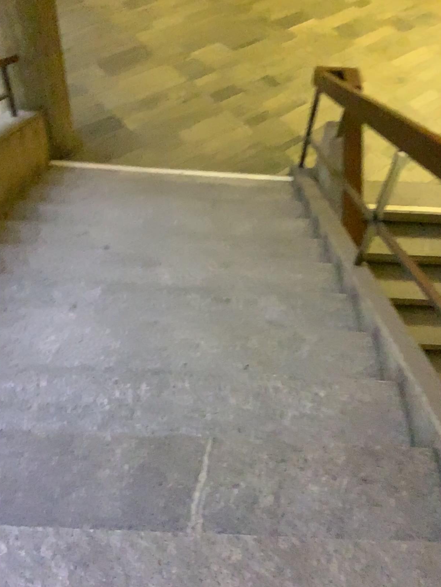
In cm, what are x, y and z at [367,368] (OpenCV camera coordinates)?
(58, 29, 230)

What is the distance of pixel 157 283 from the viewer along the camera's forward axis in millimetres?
2794

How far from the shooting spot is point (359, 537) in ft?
5.18

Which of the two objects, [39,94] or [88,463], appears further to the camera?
[39,94]

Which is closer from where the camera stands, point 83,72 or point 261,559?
point 261,559

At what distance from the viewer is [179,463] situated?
172cm

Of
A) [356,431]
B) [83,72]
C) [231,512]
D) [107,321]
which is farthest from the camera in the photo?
[83,72]

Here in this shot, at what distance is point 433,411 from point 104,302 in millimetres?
1423

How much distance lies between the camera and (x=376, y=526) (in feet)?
5.32

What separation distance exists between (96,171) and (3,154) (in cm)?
110

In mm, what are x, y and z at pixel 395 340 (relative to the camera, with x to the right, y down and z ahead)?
(685, 185, 2286)

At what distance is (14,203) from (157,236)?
1.00 meters

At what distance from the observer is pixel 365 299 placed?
9.02 ft

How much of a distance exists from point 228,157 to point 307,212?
1222 millimetres

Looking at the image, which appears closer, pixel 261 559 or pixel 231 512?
pixel 261 559

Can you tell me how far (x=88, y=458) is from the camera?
171cm

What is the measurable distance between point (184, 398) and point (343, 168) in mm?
2431

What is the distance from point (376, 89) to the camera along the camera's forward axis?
180 inches

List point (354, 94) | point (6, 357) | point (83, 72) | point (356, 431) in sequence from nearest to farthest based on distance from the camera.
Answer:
point (356, 431), point (6, 357), point (354, 94), point (83, 72)

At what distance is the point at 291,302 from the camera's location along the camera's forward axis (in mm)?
2738

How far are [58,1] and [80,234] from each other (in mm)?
1720

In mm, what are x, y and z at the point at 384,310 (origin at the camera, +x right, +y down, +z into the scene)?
(697, 73, 2477)

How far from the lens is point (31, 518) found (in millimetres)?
1582
